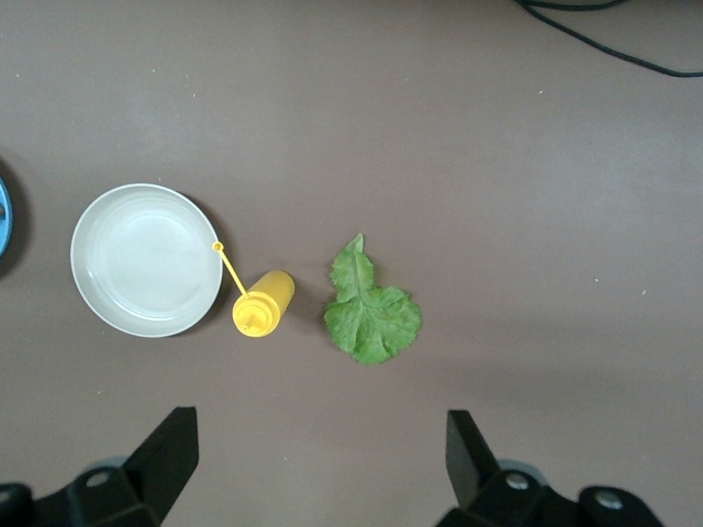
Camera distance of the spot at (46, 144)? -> Looks like 54.3 centimeters.
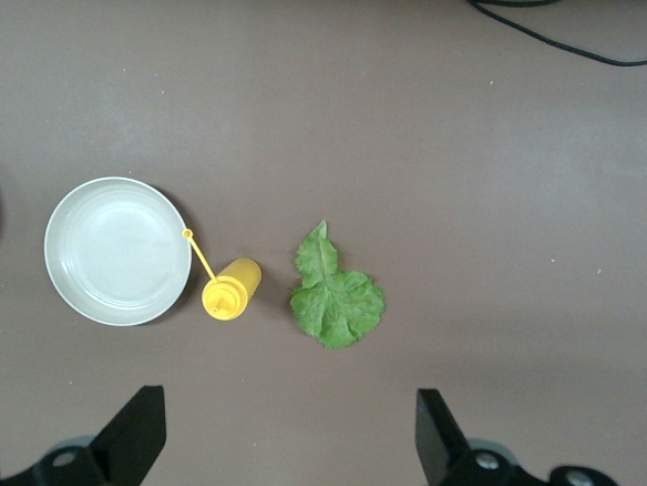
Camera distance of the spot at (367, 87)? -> Looks like 55.3 centimeters.
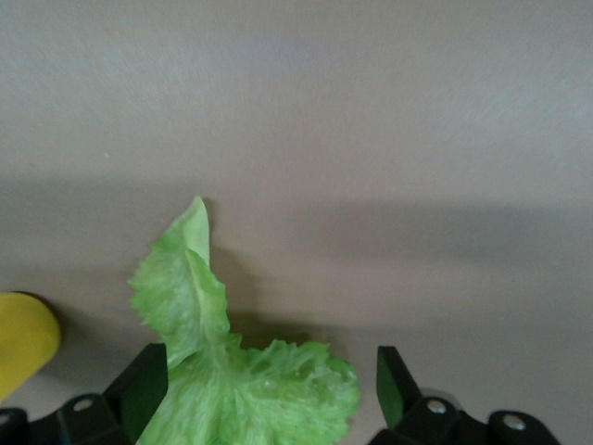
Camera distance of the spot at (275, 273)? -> Looks like 19.0 centimeters.
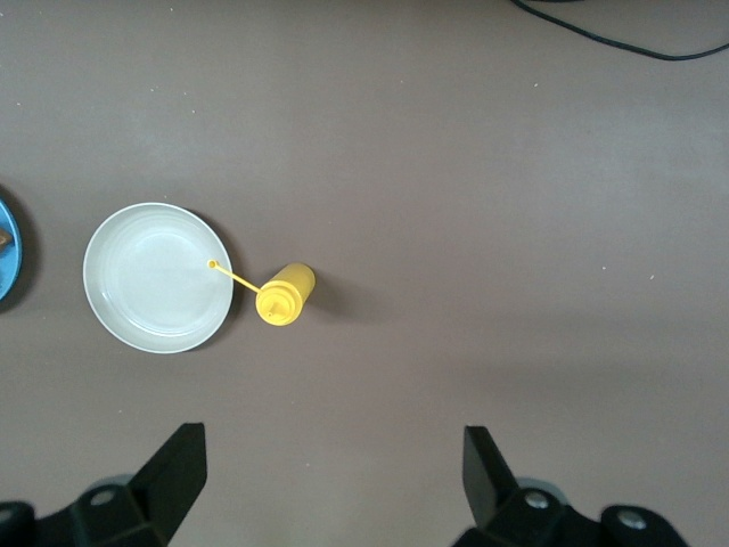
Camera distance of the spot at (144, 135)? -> Looks like 56.0 centimeters.
